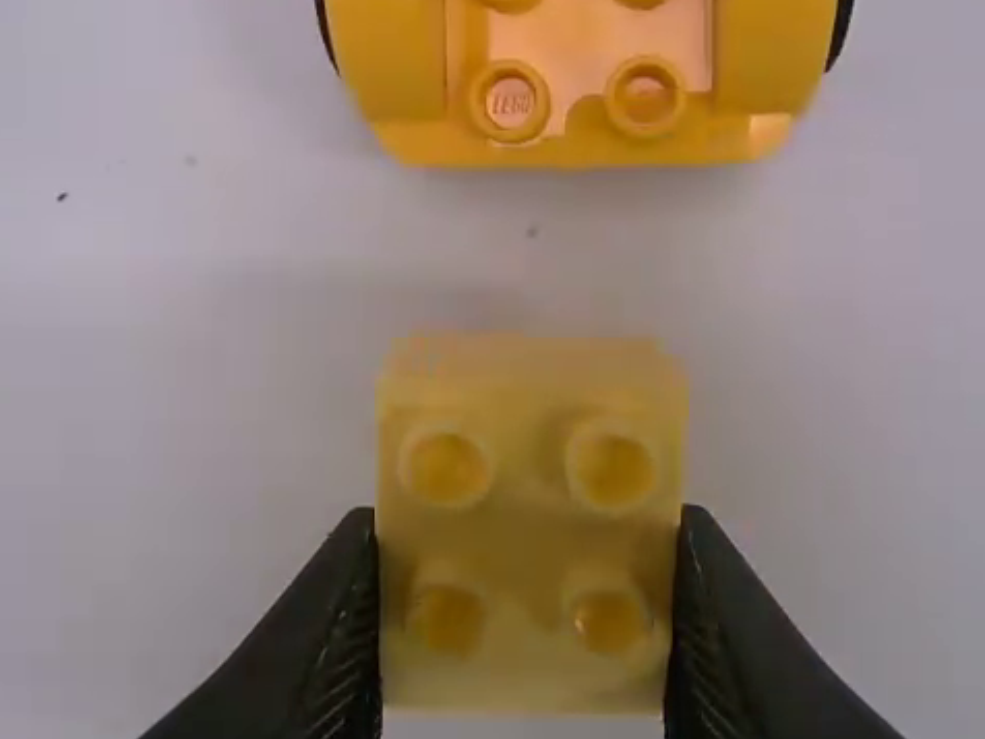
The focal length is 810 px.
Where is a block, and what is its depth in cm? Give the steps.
Location: (528, 483)
Edge pixels: (377, 523), (677, 523)
Span in the image = 677 - 377 = 300 px
Real span ≈ 3.2 cm
Depth = focal length · real span / span in the image = 810 · 3.2 / 300 = 8.6 cm
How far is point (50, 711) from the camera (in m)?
0.140
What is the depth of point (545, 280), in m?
0.121
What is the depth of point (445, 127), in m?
0.101
